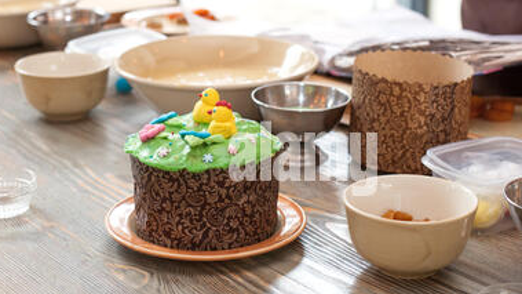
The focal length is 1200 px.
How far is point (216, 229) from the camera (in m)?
1.07
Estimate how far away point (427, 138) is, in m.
1.22
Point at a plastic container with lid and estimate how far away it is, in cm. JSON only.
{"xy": [492, 171], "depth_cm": 116.6}
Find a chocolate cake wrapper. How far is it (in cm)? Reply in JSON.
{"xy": [203, 207], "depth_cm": 105.8}
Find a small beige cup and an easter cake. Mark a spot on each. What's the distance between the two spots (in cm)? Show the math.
Small beige cup: pixel (409, 235), depth: about 100.1 cm
Easter cake: pixel (204, 178), depth: about 104.7 cm
Difference across the image: about 18.1 cm
Depth difference = 104.7 - 100.1 = 4.6 cm
Straight-line distance = sqrt(difference across the image^2 + depth difference^2) = sqrt(18.1^2 + 4.6^2) = 18.7 cm
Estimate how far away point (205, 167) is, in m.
1.04
